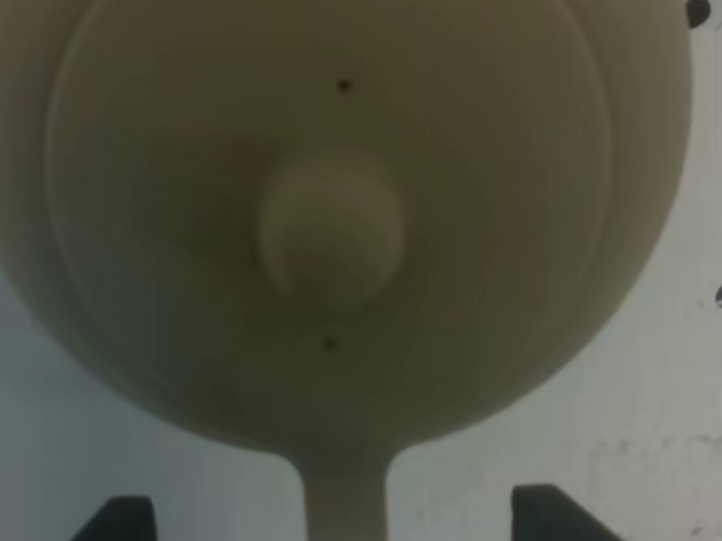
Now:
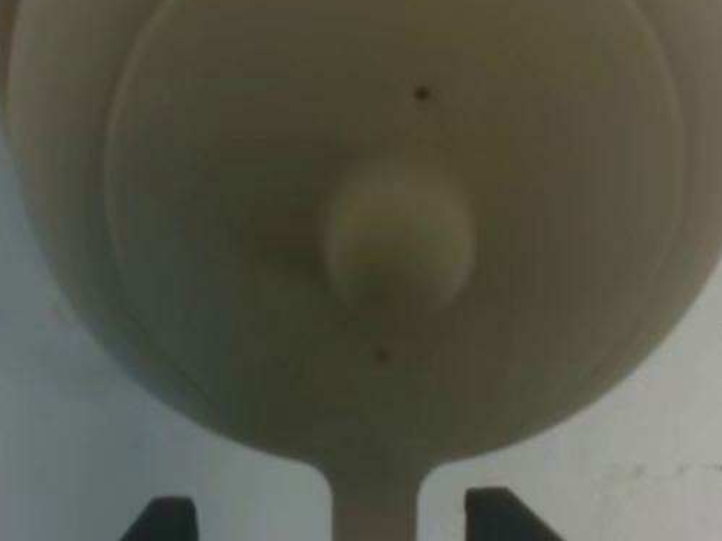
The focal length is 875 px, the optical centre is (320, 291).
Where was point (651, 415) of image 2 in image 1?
[633, 391]
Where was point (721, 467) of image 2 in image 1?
[706, 438]
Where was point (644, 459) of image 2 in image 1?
[629, 434]
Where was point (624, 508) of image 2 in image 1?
[613, 484]
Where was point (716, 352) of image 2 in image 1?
[692, 324]
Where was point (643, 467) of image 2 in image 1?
[628, 443]
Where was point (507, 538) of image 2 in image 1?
on the gripper
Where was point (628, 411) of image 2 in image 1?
[609, 388]
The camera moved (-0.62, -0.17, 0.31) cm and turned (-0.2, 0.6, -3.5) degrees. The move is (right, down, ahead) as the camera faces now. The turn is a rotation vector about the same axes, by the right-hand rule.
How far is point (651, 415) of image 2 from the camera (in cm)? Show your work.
In image 1: (633, 391)
Lens distortion: small
Corrected for the turn = (633, 391) rotated by (0.2, -0.6, 3.5) degrees = (616, 406)
Shift in x = 616 - 651 = -35 px
Pixels from centre = 616 - 320 = 296 px
Depth = (focal length * move right - pixels from centre * move ahead) / shift = (875 * (-0.62) - 296 * 0.31) / (-35) = (-542.5 - 91.76) / (-35) = -634.26 / (-35) = 18.1 cm
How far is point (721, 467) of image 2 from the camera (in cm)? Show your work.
In image 1: (706, 438)
Lens distortion: small
Corrected for the turn = (706, 438) rotated by (0.2, -0.6, 3.5) degrees = (685, 457)
Shift in x = 685 - 721 = -36 px
Pixels from centre = 685 - 320 = 365 px
Depth = (focal length * move right - pixels from centre * move ahead) / shift = (875 * (-0.62) - 365 * 0.31) / (-36) = (-542.5 - 113.15) / (-36) = -655.65 / (-36) = 18.2 cm
